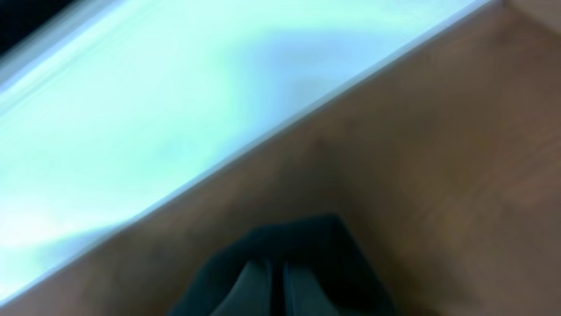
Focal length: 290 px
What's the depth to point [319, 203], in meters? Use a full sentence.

Measured from the camera, point [319, 203] is 0.530 meters away.

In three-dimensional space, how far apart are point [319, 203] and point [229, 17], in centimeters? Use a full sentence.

The 3D distance between point [319, 203] and point [229, 17] comes to 34.3 centimeters.

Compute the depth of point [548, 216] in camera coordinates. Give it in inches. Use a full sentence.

Point [548, 216] has a depth from the camera of 15.7 inches.

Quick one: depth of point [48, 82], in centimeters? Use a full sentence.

Measured from the camera, point [48, 82] is 36.0 centimeters away.

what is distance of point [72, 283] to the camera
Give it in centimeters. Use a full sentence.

From where the picture was taken, point [72, 283] is about 67.1 centimeters away.

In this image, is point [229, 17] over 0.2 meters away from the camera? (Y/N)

Y

